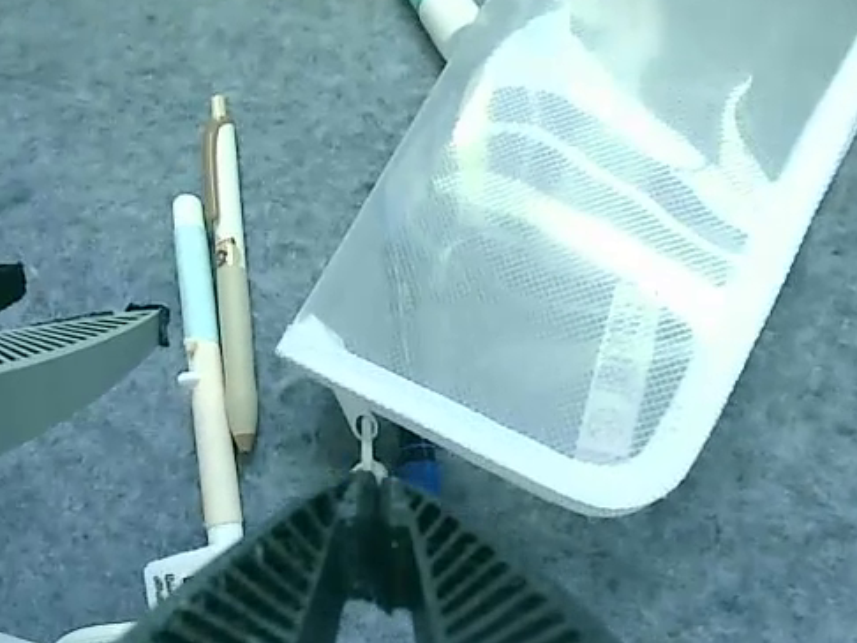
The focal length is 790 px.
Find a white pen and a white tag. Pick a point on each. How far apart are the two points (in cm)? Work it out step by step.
White pen: at (223, 177), depth ≈ 29.7 cm
White tag: at (607, 439), depth ≈ 23.5 cm
Offset across the image ≈ 15.9 cm
Depth offset = 29.7 - 23.5 = 6.2 cm
Total distance = √(offset across the image² + depth offset²) = √(15.9² + 6.2²) = 17.1 cm
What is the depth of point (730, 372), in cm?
19.8
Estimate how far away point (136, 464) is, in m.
0.283
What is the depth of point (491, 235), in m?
0.270
